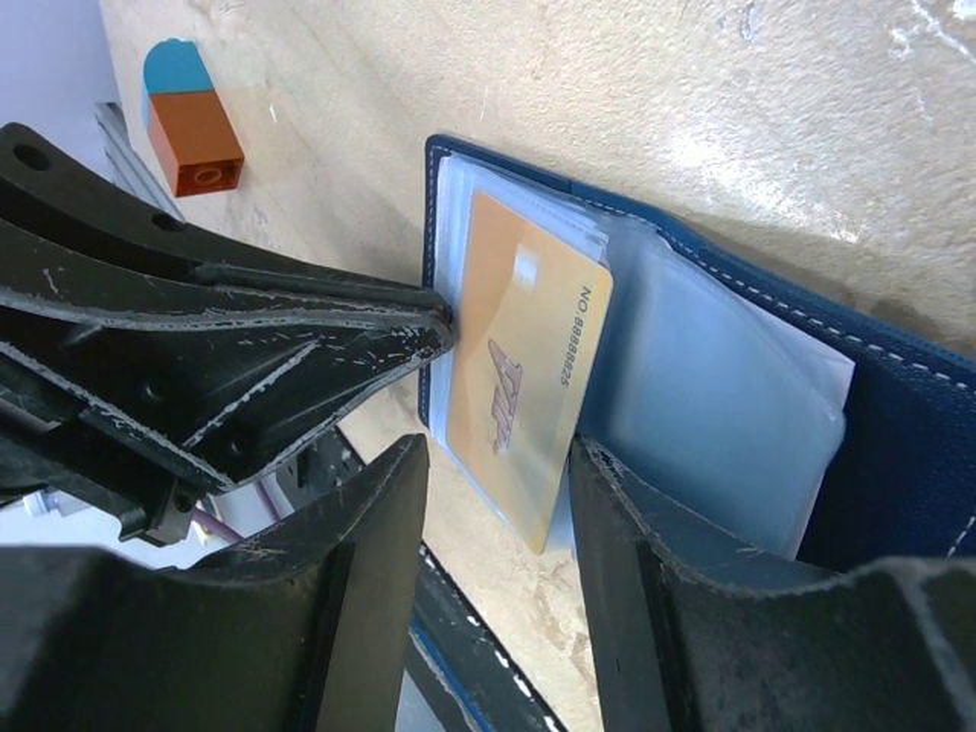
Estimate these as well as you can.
### Sideways, where's the card holder seen at (900, 481) compared to the fingertips? No need to be exact. Spell it out.
Three inches right

### Is the gripper pointing at the gold credit card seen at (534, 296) tightly enough, meaning within 0.61 inches? Answer yes or no.
No

### What is the depth value of the gold credit card? No need to be exact. Spell it out.
Five inches

